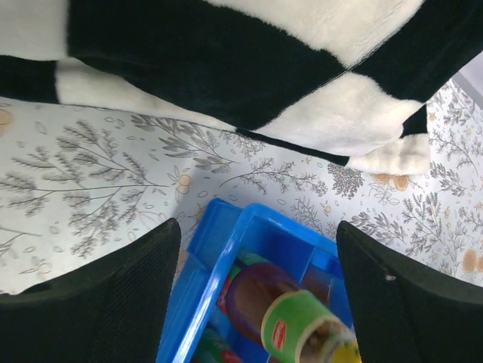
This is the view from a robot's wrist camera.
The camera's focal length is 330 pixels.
1. What lateral offset do the fingertips have to make up to be aligned with the blue plastic divided tray seen at (203, 276)? No need to be exact. Tell me briefly.
Roughly 4 cm left.
